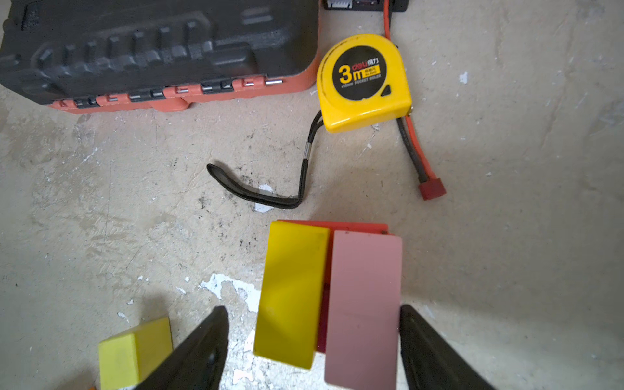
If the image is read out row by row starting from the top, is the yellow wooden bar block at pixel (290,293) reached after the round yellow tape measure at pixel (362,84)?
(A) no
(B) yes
B
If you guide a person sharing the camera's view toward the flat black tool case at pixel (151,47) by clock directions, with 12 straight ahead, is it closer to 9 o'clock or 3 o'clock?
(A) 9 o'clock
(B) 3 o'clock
A
